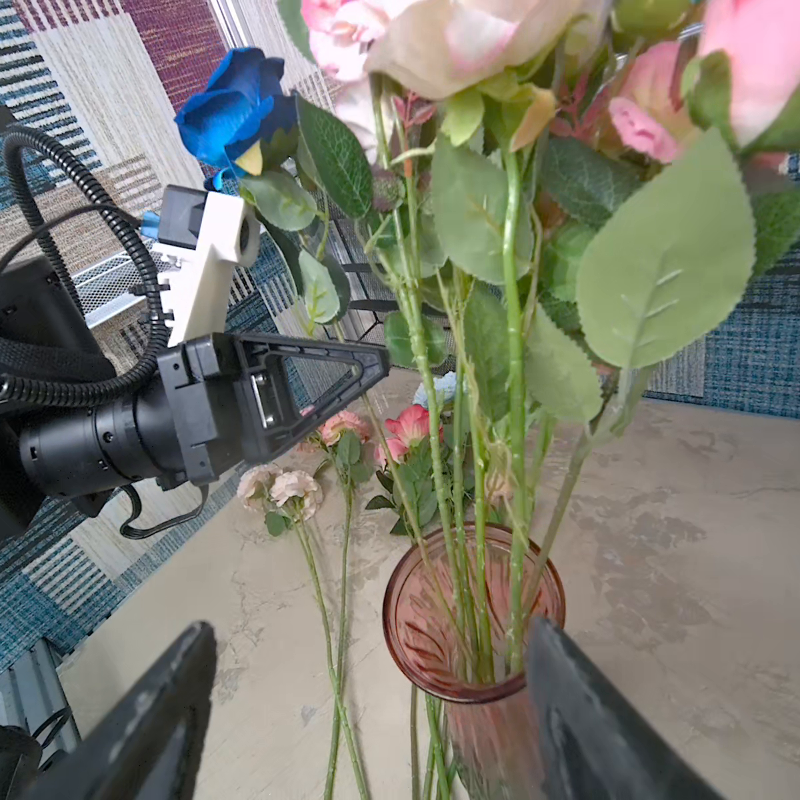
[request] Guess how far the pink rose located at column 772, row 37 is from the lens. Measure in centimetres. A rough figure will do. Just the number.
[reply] 11
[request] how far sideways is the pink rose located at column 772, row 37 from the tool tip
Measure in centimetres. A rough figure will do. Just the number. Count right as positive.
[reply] 10
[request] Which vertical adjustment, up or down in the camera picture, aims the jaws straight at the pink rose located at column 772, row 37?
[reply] up
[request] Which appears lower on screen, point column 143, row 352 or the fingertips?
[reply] the fingertips
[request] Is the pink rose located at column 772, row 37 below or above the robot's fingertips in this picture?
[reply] above
